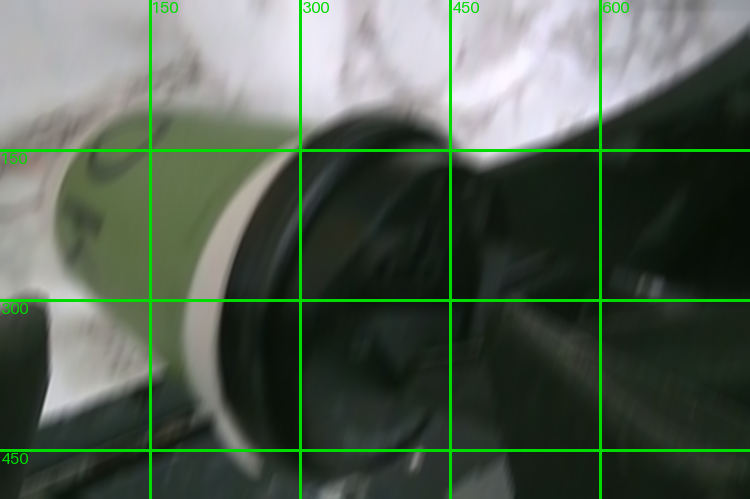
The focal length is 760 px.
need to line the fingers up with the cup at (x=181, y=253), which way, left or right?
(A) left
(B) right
A
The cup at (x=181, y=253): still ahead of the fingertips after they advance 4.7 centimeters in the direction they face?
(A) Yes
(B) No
B
